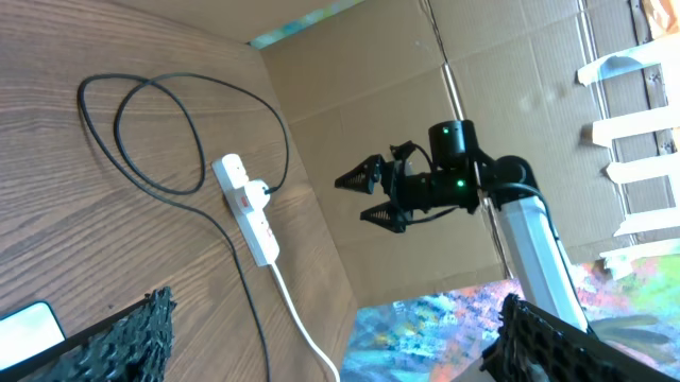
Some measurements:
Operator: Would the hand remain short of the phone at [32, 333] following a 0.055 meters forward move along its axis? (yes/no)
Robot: yes
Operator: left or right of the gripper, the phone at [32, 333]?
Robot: left
